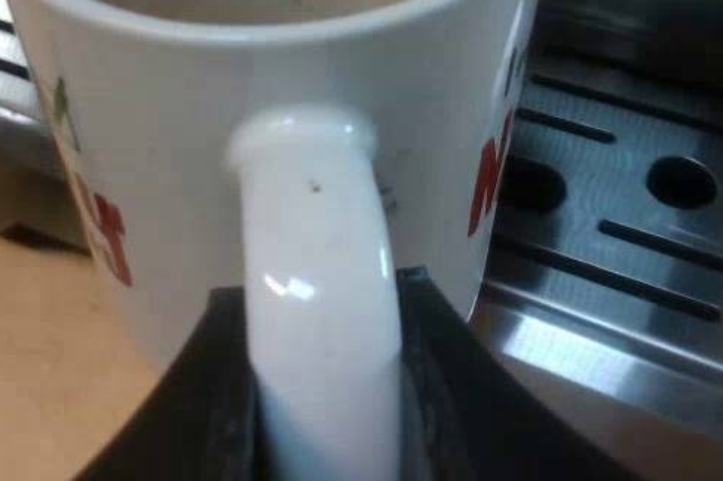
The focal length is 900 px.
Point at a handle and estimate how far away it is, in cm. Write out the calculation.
Position in the image: (322, 316)
Edges: (247, 303), (393, 287)
Apparent size = √((393 − 247)² + (303 − 287)²) = 147 px
Physical size ≈ 1.6 cm
Depth = focal length × physical size / apparent size = 900 × 1.6 / 147 = 9.8 cm
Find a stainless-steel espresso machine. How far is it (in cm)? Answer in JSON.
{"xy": [625, 303], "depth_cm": 22.9}
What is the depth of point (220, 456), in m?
0.073
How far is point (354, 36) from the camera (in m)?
0.110
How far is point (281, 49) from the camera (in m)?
0.109
